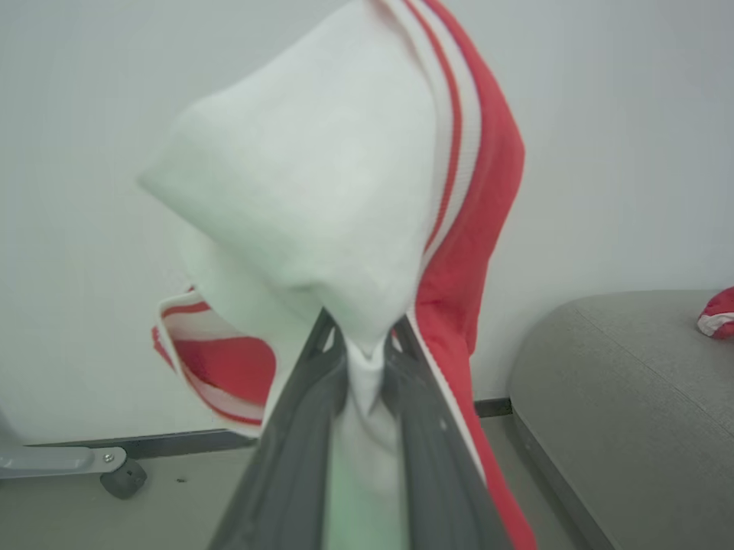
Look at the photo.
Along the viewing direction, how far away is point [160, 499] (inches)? 22.5 inches
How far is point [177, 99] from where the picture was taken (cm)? 43.6 centimetres
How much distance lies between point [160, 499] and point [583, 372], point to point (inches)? 27.4 inches
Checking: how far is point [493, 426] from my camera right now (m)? 0.788 metres
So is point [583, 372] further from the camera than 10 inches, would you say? Yes
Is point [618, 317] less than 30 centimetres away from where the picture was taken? No
